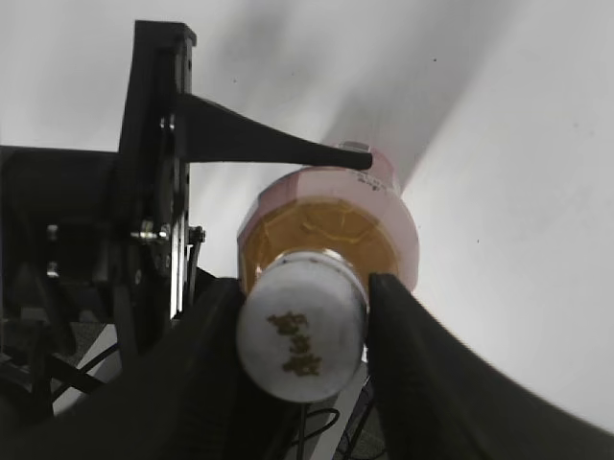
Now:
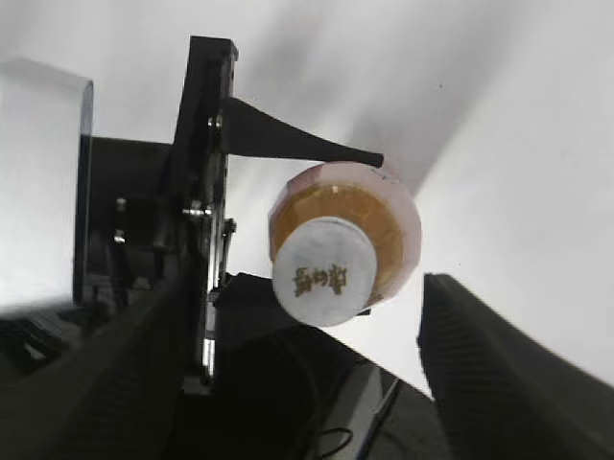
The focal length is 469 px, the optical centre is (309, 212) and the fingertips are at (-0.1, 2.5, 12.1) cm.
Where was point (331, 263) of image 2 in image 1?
[306, 333]
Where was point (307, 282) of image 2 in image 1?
[278, 355]
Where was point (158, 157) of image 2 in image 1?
[100, 170]
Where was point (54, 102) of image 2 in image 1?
out of view
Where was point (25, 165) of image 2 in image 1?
out of view
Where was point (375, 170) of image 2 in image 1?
[364, 177]
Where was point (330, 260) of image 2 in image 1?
[305, 329]
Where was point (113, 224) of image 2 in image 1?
[45, 255]
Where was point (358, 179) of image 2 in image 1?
[343, 194]
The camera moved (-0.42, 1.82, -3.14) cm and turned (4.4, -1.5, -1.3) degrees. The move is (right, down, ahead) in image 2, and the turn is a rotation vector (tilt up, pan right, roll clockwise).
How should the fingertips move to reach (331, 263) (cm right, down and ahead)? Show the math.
In image 1: (306, 333)
Lens distortion: small
With the camera's turn undone = (306, 333) rotated by (-4.4, 1.5, 1.3) degrees = (315, 372)
Disparity in y = 372 − 263 = 109 px
Pixels from centre = 372 − 212 = 160 px
Depth = (focal length × move down − pixels from centre × move ahead) ÷ disparity = (469 × 1.82 − 160 × (-3.14)) ÷ 109 = (853.58 − (-502.4)) ÷ 109 = 1355.98 ÷ 109 = 12.4 cm
Right of the camera = (x − centre x) × depth ÷ focal length = (331 − 309) × 12.4 ÷ 469 = 0.6 cm
Down from the camera = (y − centre y) × depth ÷ focal length = (263 − 212) × 12.4 ÷ 469 = 1.3 cm
Offset = (right, down, depth) − fingertips = (0.6, 1.3, 12.4) − (-0.1, 2.5, 12.1) = (0.7, -1.2, 0.3) cm
If I closed now, would that point be between the fingertips? maybe
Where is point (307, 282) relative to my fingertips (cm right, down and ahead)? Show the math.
In image 1: (278, 355)
Lens distortion: small
With the camera's turn undone = (278, 355) rotated by (-4.4, 1.5, 1.3) degrees = (286, 395)
Disparity in y = 395 − 282 = 113 px
Pixels from centre = 395 − 212 = 183 px
Depth = (focal length × move down − pixels from centre × move ahead) ÷ disparity = (469 × 1.82 − 183 × (-3.14)) ÷ 113 = (853.58 − (-574.62)) ÷ 113 = 1428.2 ÷ 113 = 12.6 cm
Right of the camera = (x − centre x) × depth ÷ focal length = (307 − 309) × 12.6 ÷ 469 = -0.1 cm
Down from the camera = (y − centre y) × depth ÷ focal length = (282 − 212) × 12.6 ÷ 469 = 1.9 cm
Offset = (right, down, depth) − fingertips = (-0.1, 1.9, 12.6) − (-0.1, 2.5, 12.1) = (0.0, -0.6, 0.5) cm
If I closed now, would that point be between the fingertips? maybe
